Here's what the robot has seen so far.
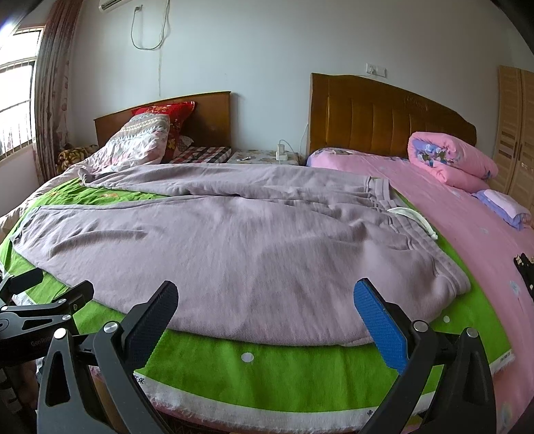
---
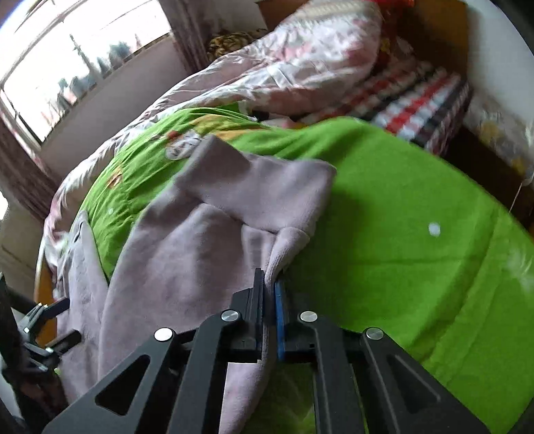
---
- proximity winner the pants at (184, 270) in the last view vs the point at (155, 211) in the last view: the pants at (184, 270) in the last view
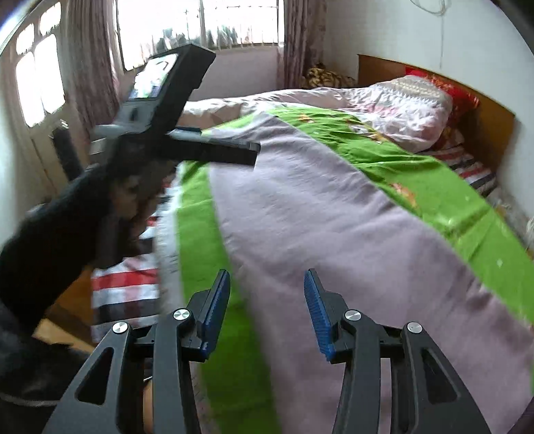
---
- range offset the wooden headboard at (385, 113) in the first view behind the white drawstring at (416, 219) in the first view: 1.008 metres
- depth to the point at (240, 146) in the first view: 1.663 metres
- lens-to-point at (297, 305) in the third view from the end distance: 0.179 metres
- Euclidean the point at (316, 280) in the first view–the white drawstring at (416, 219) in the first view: 0.240 metres
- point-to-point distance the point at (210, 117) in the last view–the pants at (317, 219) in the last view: 0.664 metres
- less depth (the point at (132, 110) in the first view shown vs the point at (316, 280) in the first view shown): the point at (316, 280) in the first view shown
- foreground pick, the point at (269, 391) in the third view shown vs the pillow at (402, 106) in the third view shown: the point at (269, 391) in the third view shown
